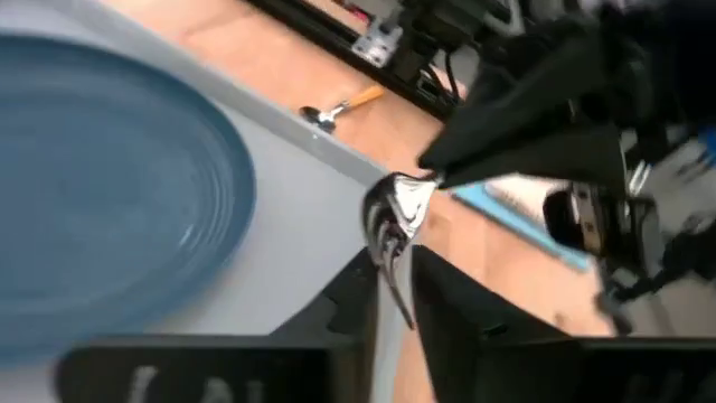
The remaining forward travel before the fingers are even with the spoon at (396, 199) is 25 millimeters.
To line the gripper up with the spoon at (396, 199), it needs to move 2 millimeters to the right.
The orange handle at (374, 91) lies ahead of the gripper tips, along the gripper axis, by 442 millimeters.
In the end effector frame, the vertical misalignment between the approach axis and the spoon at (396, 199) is 13 millimeters up.
